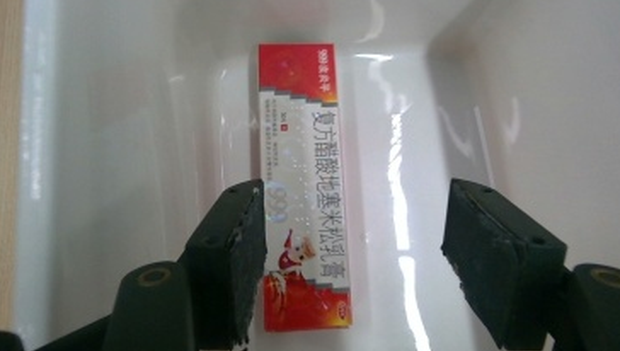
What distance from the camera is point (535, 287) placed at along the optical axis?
69mm

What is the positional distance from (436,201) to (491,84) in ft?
0.240

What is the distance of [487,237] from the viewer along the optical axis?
0.078m

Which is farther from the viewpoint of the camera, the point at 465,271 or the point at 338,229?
the point at 338,229

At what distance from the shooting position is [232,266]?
7.3 centimetres

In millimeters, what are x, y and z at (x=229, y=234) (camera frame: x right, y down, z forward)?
(-16, 12, 76)

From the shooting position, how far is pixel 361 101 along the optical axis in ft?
0.701

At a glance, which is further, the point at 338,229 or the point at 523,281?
the point at 338,229

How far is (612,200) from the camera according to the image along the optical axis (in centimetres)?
14.7

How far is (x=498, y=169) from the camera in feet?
0.670

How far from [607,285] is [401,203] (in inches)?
5.56

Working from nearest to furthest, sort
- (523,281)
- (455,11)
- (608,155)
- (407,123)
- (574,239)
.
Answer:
(523,281) → (608,155) → (574,239) → (455,11) → (407,123)

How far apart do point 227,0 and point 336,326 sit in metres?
0.156

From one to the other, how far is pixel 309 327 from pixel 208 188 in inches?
3.57

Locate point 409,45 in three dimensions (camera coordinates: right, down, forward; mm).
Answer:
(58, -75, 212)

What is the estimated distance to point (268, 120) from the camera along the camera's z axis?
186 millimetres

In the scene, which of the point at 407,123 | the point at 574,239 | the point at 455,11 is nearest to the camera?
the point at 574,239

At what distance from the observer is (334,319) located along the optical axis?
0.167m

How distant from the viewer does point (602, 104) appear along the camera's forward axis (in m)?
0.145

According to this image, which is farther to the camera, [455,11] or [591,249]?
[455,11]

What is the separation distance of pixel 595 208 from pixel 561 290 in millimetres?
116

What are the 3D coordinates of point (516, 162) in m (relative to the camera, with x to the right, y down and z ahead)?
(0.111, -0.007, 0.194)

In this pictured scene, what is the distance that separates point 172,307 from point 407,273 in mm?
159
